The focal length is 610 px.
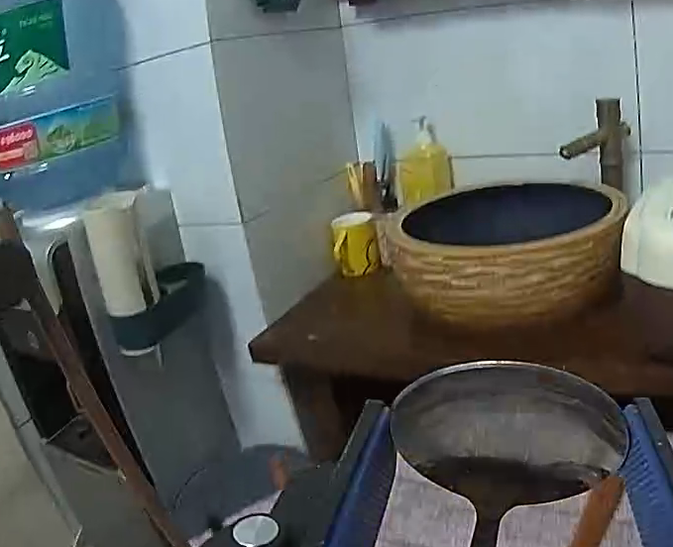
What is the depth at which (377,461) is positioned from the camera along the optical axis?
0.105 metres

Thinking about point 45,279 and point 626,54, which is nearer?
point 45,279

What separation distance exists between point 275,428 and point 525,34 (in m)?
0.896

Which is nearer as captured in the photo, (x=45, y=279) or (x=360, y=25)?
(x=45, y=279)

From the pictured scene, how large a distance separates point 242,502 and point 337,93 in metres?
0.812

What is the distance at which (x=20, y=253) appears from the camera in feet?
0.566

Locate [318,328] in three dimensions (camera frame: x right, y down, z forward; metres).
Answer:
(-0.031, 0.090, 1.012)

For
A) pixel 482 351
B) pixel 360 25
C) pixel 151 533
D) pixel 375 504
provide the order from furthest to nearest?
pixel 360 25 > pixel 151 533 > pixel 482 351 > pixel 375 504

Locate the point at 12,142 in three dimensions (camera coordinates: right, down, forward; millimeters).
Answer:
(-543, -200, 879)

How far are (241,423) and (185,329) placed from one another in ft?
0.811

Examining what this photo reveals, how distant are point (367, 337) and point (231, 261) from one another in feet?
0.928

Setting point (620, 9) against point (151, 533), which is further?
point (151, 533)

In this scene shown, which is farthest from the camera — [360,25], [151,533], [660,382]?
[360,25]

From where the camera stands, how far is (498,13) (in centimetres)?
105.0

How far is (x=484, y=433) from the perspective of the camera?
4.22 inches

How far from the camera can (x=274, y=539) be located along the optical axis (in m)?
0.080

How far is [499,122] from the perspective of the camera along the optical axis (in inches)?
44.48

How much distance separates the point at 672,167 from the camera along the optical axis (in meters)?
0.991

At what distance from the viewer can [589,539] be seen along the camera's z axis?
0.759 feet

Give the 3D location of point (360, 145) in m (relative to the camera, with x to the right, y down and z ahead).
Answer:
(0.046, -0.276, 1.303)

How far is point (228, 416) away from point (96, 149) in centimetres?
58.6

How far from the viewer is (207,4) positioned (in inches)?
35.22

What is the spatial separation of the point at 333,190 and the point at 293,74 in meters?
0.252
